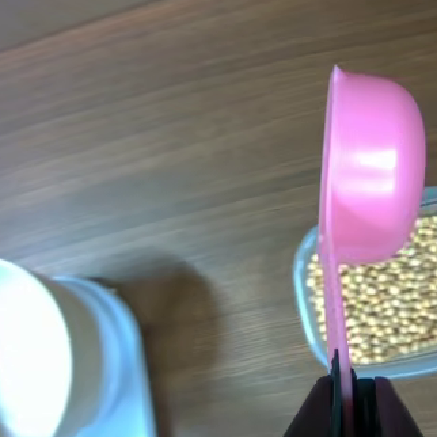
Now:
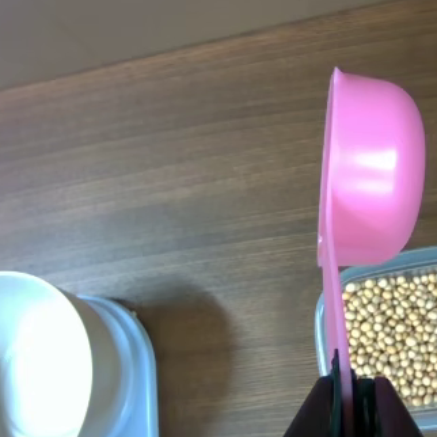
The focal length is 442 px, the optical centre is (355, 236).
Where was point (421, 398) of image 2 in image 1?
[409, 345]
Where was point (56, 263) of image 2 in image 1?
[26, 248]
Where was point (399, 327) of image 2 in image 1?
[381, 277]
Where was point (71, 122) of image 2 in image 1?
[21, 100]
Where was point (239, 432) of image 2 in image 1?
[232, 397]
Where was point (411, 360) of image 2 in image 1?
[396, 308]
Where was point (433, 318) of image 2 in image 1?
[415, 264]
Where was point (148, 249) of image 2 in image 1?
[119, 224]
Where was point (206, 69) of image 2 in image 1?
[159, 30]
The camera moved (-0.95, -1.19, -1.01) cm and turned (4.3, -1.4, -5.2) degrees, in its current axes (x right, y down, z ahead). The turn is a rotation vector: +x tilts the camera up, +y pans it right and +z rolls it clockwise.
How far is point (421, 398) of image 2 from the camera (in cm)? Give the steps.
Match in image 1: (409, 345)
Lens distortion: small
With the camera's turn undone = (409, 345) rotated by (-4.3, 1.4, 5.2) degrees = (409, 386)
Parallax in x = 409 − 421 = -12 px
Pixels from centre = 409 − 355 = 54 px
Depth = (focal length × move right − pixels from centre × move ahead) ÷ parallax = (442 × (-0.95) − 54 × (-1.01)) ÷ (-12) = (-419.9 − (-54.54)) ÷ (-12) = -365.36 ÷ (-12) = 30.4 cm
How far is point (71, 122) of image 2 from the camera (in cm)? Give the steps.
Match in image 1: (21, 100)
Lens distortion: too large to triangulate
Estimated depth ≈ 48.0 cm
